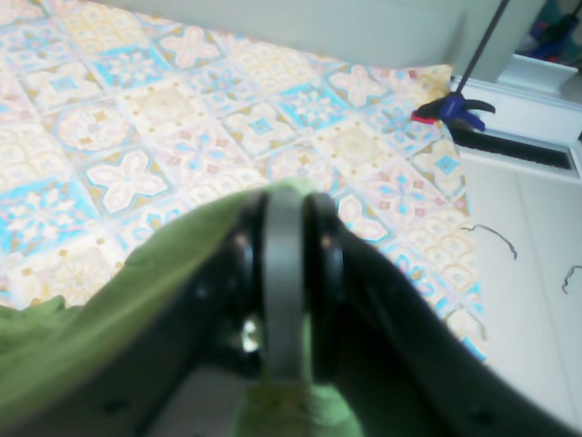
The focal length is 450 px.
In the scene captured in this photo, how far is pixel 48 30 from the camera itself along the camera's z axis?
61.9 cm

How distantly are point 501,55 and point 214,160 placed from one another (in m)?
0.440

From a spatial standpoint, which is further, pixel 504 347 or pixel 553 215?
pixel 553 215

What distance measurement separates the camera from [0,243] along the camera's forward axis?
415mm

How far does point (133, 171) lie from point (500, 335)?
0.422 meters

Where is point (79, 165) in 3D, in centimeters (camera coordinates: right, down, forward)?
(-22.6, -5.5, 48.7)

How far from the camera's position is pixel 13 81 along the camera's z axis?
0.549m

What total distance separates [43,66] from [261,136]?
28.6 cm

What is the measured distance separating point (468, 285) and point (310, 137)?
264mm

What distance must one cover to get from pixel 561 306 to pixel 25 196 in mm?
575

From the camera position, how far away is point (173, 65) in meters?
0.623

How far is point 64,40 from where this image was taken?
61.3 centimetres

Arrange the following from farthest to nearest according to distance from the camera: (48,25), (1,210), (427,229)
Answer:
(48,25) → (427,229) → (1,210)

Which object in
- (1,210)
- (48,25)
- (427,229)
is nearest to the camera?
(1,210)

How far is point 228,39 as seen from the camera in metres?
0.684

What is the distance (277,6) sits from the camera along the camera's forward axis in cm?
64.3

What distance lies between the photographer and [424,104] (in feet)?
2.185

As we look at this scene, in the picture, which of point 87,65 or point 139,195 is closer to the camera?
point 139,195

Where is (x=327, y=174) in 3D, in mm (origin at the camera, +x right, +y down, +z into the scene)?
(44, -52, 548)

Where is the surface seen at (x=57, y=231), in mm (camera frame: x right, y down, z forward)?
(-224, 13, 433)

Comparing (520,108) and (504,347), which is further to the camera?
(520,108)

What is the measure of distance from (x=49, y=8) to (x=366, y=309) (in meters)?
0.738

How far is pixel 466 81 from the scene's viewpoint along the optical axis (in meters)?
0.594
